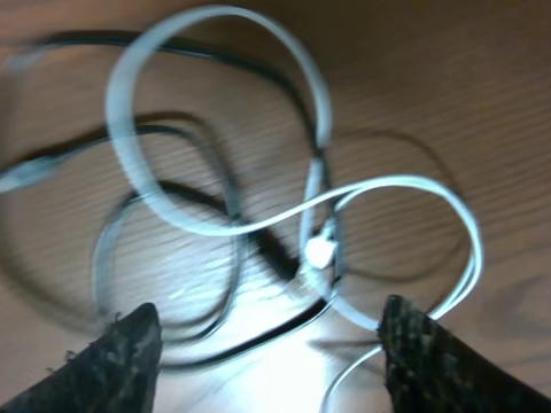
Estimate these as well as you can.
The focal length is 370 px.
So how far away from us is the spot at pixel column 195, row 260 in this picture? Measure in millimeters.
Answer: The depth is 194 millimeters.
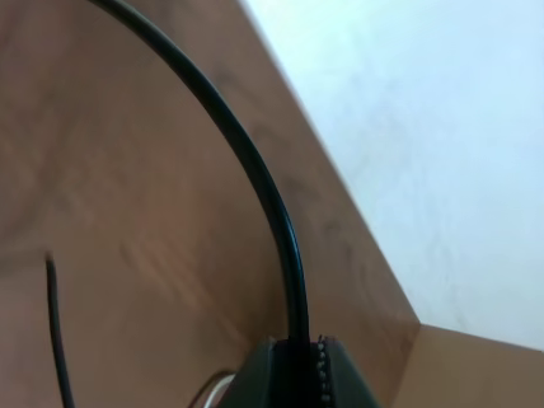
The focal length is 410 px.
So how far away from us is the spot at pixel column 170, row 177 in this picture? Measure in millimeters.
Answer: The depth is 493 millimeters.
